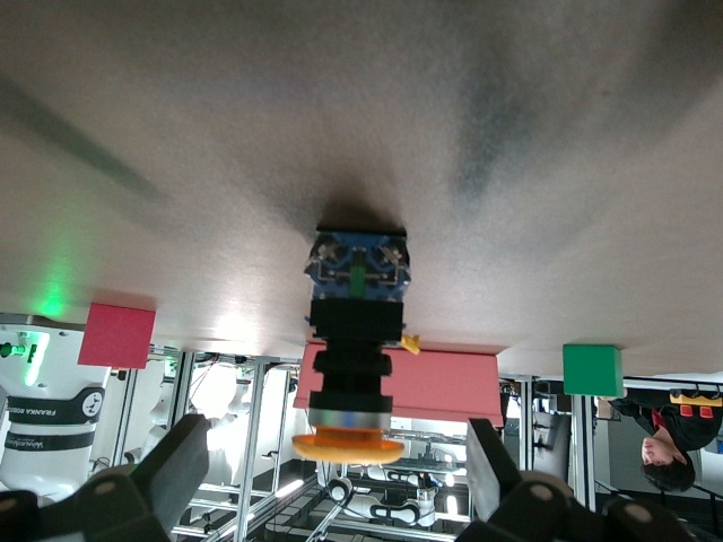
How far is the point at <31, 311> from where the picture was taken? 0.56 m.
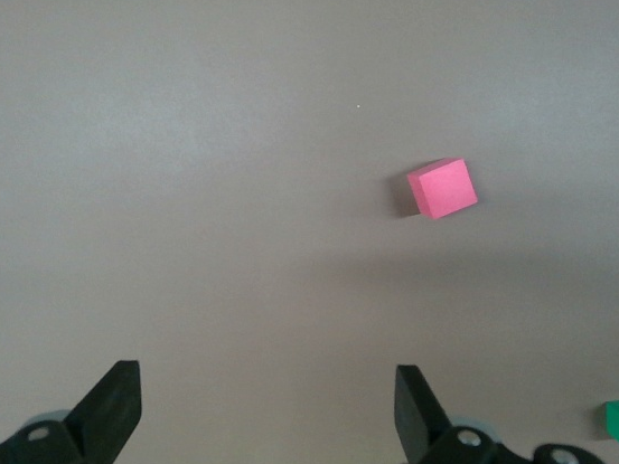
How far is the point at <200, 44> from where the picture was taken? 0.56 m.
